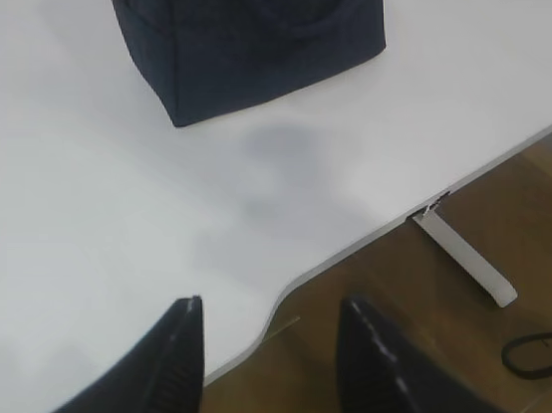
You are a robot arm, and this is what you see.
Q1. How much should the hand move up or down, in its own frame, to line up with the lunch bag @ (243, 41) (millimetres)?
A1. Up 58 mm.

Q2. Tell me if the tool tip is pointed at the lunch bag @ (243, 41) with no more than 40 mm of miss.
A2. No.

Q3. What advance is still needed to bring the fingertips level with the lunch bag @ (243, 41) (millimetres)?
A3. About 280 mm.

